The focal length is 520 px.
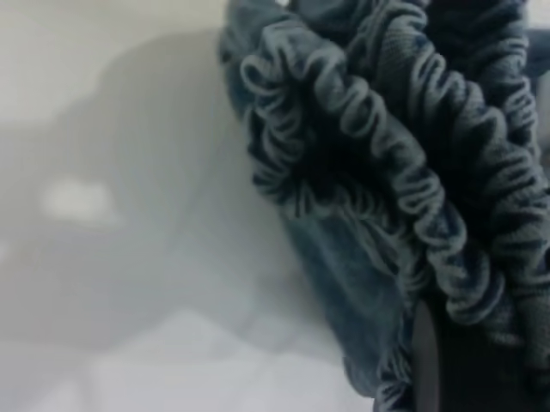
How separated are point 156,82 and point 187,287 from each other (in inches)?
4.65

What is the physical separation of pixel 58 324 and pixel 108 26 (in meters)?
0.16

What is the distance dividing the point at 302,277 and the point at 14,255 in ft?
0.55

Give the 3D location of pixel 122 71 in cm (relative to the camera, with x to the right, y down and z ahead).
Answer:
(-8.6, -7.6, 28.7)

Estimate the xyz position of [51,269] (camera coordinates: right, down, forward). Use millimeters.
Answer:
(-117, 30, 271)

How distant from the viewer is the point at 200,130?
1.013ft

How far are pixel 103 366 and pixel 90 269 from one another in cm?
5.3

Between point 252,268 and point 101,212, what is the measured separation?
0.10 m

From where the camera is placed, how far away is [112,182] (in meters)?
0.28

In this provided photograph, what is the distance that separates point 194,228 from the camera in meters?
0.31

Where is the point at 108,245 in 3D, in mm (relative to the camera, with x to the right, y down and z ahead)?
(-92, 18, 284)

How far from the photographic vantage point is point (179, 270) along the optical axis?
30.3 centimetres

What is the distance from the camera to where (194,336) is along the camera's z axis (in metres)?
0.31

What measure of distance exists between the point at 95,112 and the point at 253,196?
103 mm

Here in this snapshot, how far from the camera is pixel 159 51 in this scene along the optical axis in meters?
0.30

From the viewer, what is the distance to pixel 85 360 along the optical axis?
28.0cm

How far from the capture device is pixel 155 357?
0.30m

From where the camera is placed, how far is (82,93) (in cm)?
27.7
